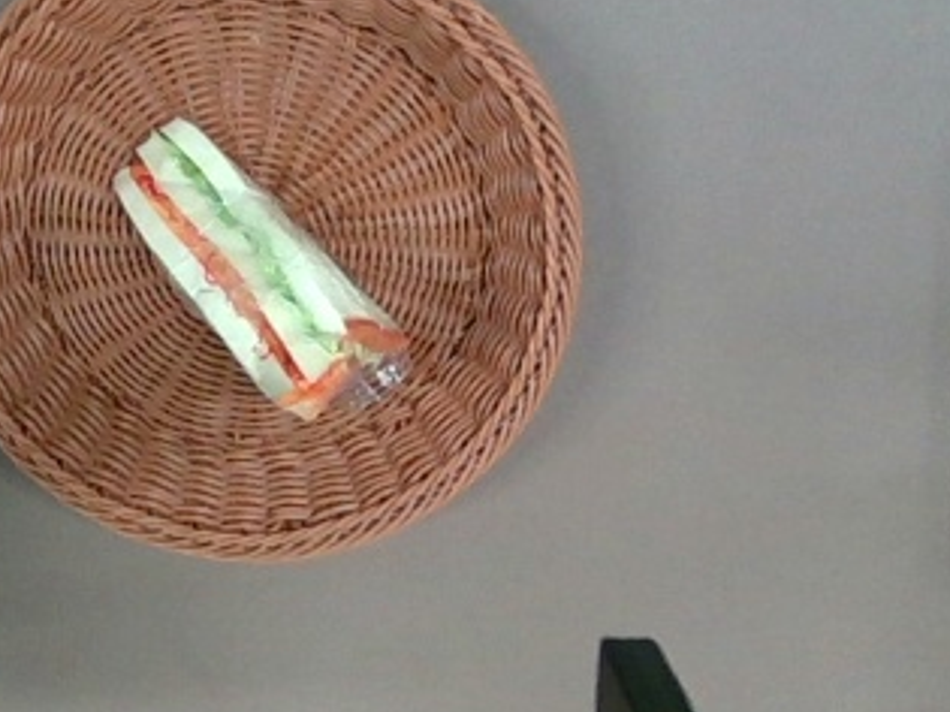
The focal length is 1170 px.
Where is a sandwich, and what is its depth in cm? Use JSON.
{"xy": [257, 276], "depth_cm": 47.6}
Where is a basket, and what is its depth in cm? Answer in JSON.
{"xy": [43, 390], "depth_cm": 55.8}
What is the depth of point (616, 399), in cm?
58.7
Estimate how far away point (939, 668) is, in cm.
62.2
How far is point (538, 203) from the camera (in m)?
0.510
